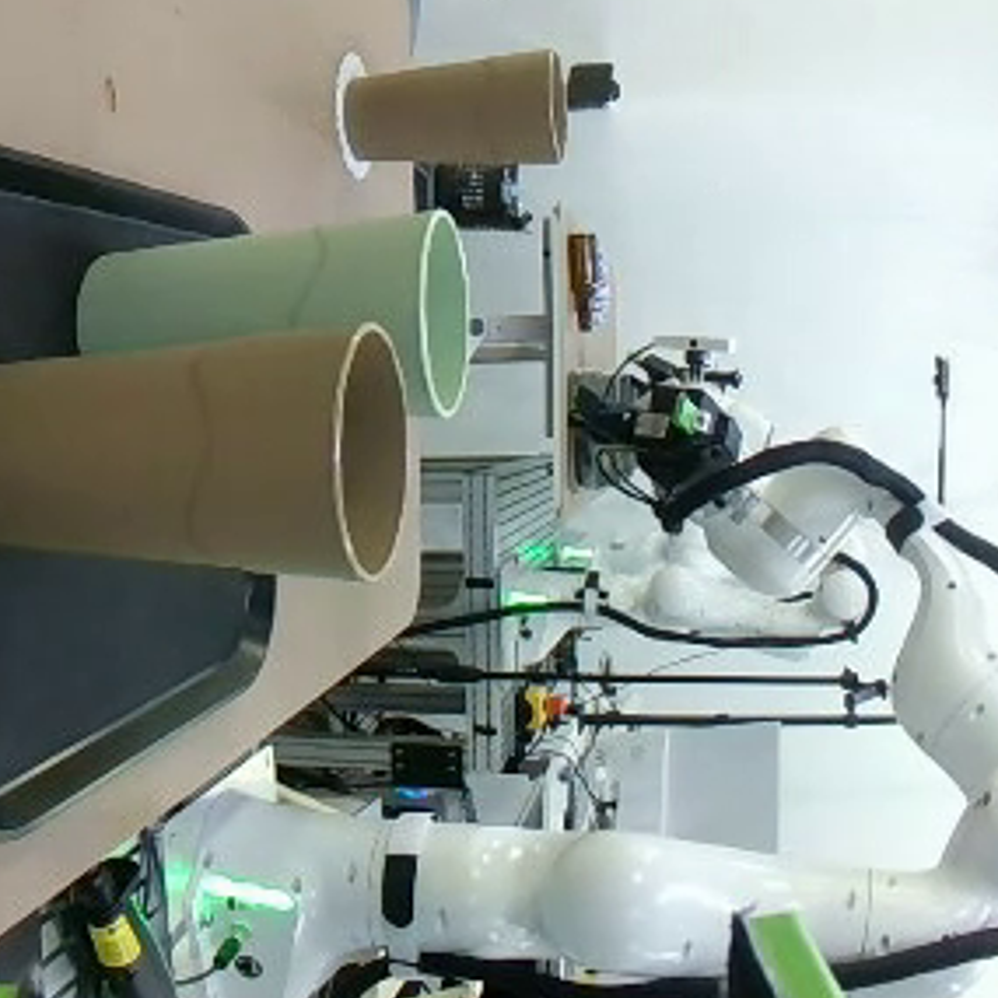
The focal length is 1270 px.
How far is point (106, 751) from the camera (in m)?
0.547
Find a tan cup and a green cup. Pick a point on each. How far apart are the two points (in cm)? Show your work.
Tan cup: at (260, 449), depth ≈ 38.1 cm
Green cup: at (393, 274), depth ≈ 47.6 cm
Offset in the image plane ≈ 8.1 cm
Depth offset = 47.6 - 38.1 = 9.5 cm
Total distance = sqrt(offset in the image plane^2 + depth offset^2) = sqrt(8.1^2 + 9.5^2) = 12.5 cm
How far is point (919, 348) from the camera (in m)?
2.834
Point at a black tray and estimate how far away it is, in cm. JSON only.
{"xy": [50, 660], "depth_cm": 51.1}
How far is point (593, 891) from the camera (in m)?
0.863
